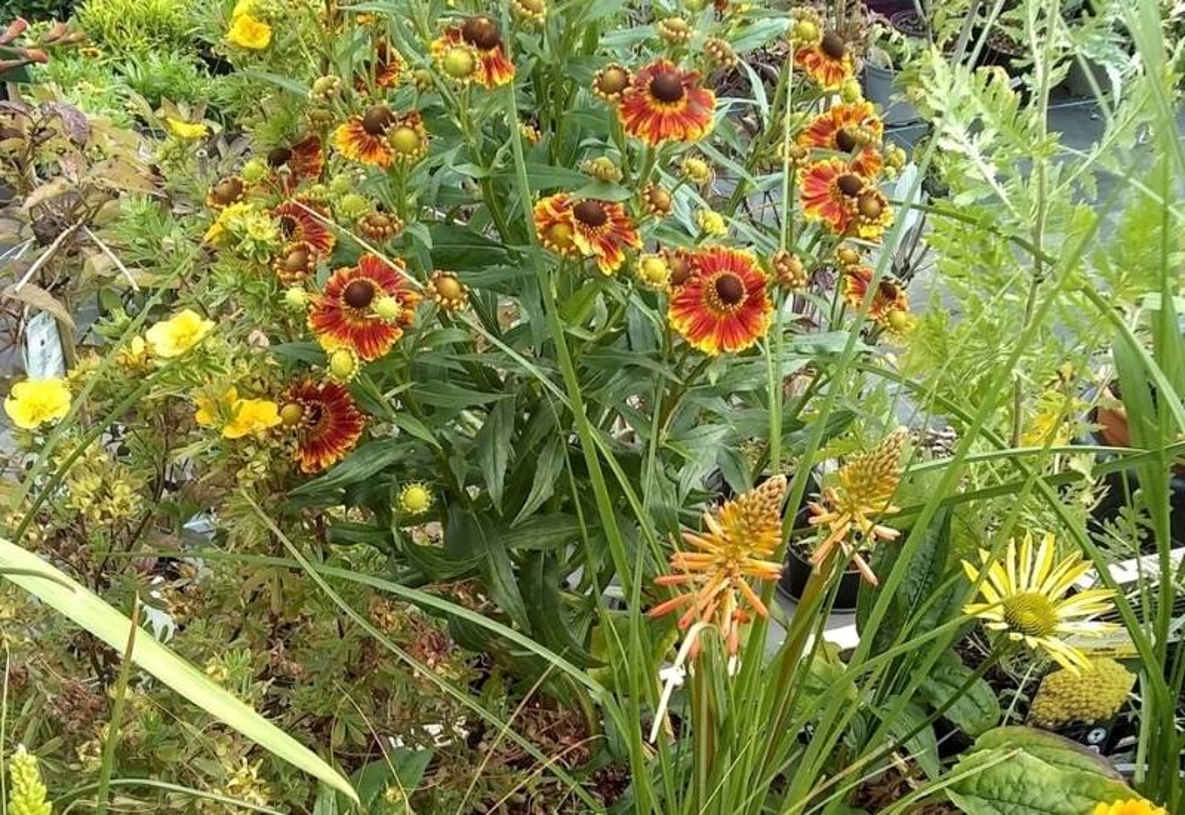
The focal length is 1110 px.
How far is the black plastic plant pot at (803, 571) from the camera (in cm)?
138.8
